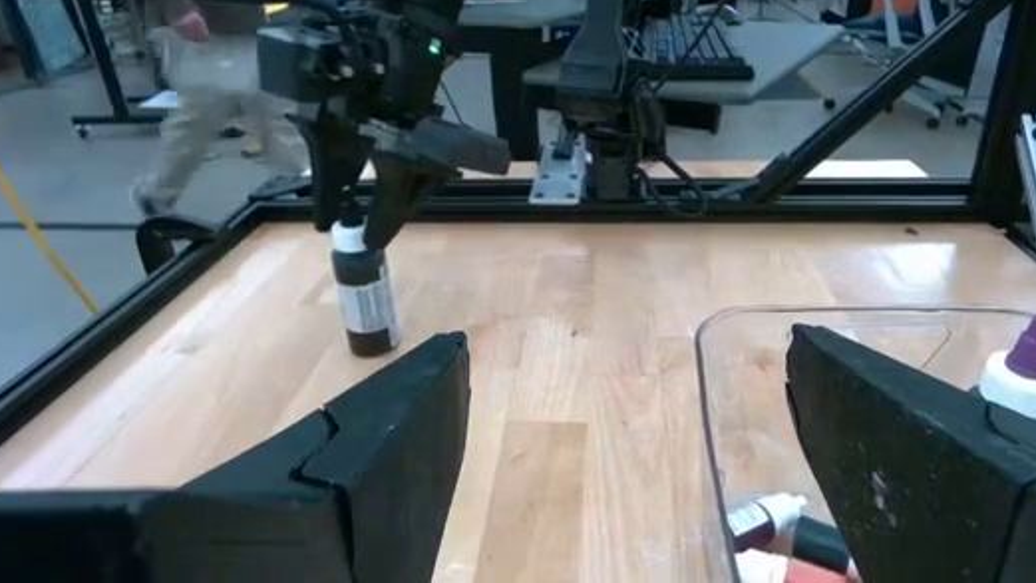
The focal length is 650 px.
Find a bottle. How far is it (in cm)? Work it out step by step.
Position in the image: (366, 301)
Endpoints: (336, 286), (387, 276)
Size in the image = sqrt((387 - 336)**2 + (286 - 276)**2) = 52 px
Actual size ~ 3.3 cm
Depth = focal length * actual size / size in the image = 650 * 3.3 / 52 = 41.2 cm
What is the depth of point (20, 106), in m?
4.658
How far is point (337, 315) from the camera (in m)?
0.500
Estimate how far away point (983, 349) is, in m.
0.434
